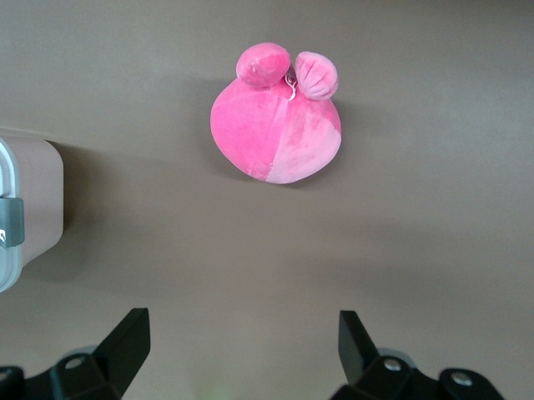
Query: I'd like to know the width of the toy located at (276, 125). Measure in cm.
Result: 17.7
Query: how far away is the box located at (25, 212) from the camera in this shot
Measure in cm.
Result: 43.6
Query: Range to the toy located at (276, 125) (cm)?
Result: 38.5
